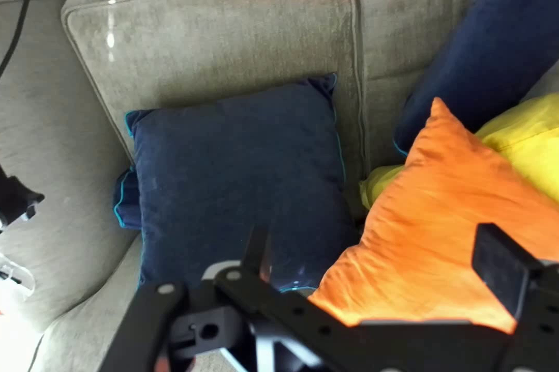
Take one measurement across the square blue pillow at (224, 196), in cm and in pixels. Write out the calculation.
Physical size ≈ 37.1 cm
Edge pixels: (140, 209), (344, 178)
Size in the image = √((344 − 140)² + (209 − 178)²) = 206 px
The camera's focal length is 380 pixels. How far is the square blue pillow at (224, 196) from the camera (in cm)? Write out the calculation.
Depth = focal length × physical size ÷ size in the image = 380 × 37.1 ÷ 206 = 68.4 cm
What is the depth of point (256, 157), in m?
0.645
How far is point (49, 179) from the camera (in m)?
0.759
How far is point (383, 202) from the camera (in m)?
0.543
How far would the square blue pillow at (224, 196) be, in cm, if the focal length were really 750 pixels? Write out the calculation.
Depth = focal length × physical size ÷ size in the image = 750 × 37.1 ÷ 206 = 135.1 cm
